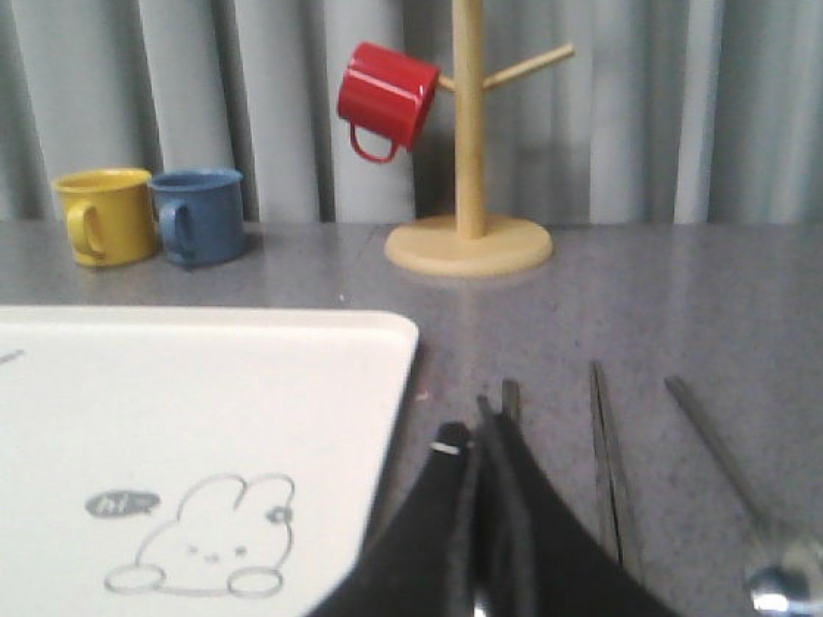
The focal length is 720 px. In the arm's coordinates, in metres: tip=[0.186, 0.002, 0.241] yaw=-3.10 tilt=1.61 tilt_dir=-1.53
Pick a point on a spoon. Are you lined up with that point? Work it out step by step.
Spoon: at (797, 588)
Spot straight below the gripper: below the picture
Gap right in the picture ≈ 0.113 m
Gap up in the picture ≈ 0.118 m
Picture right, in the arm's axes = (cos(yaw), sin(yaw)) = (cos(-3.10), sin(-3.10)) = (-0.999, -0.042)
Picture up, in the arm's axes = (-sin(yaw), cos(yaw)) = (0.042, -0.999)
Move = gap right × picture right + gap up × picture up = 0.113 × (-0.999, -0.042) + 0.118 × (0.042, -0.999) = (-0.108, -0.123) m
New position = tip + move = (0.186, 0.002) + (-0.108, -0.123) = (0.078, -0.121) m
Distance to move = √((-0.108)² + (-0.123)²) = 0.164 m
Lined up (within 0.02 m)? 0.164 ≥ 0.02, so no
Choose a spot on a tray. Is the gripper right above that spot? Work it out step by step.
Tray: at (195, 451)
Spot straight below the gripper: below the picture
Gap right in the picture ≈ -0.139 m
Gap up in the picture ≈ 0.207 m
Picture right, in the arm's axes = (cos(yaw), sin(yaw)) = (cos(-3.10), sin(-3.10)) = (-0.999, -0.042)
Picture up, in the arm's axes = (-sin(yaw), cos(yaw)) = (0.042, -0.999)
Move = gap right × picture right + gap up × picture up = -0.139 × (-0.999, -0.042) + 0.207 × (0.042, -0.999) = (0.148, -0.201) m
New position = tip + move = (0.186, 0.002) + (0.148, -0.201) = (0.334, -0.199) m
Distance to move = √(0.148² + (-0.201)²) = 0.250 m
Lined up (within 0.02 m)? 0.250 ≥ 0.02, so no
